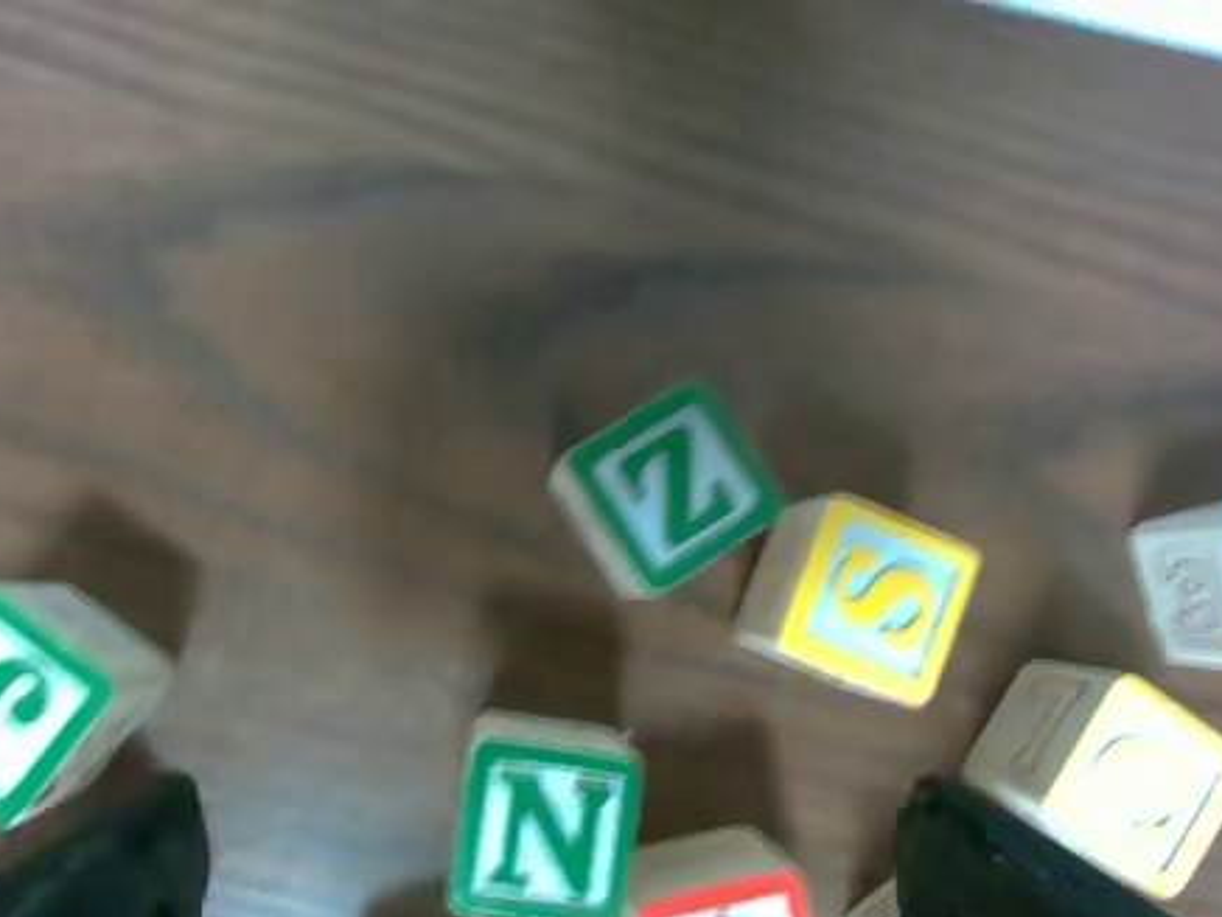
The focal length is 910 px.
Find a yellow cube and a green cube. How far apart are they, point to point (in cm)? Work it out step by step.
Yellow cube: at (864, 576), depth ≈ 16.2 cm
Green cube: at (665, 489), depth ≈ 16.1 cm
Difference in the image plane ≈ 3.9 cm
Depth difference = 16.2 - 16.1 = 0.1 cm
Distance = √(difference in the image plane² + depth difference²) = √(3.9² + 0.1²) = 3.9 cm
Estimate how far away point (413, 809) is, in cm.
18.2
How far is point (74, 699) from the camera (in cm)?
15.1
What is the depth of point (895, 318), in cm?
19.9
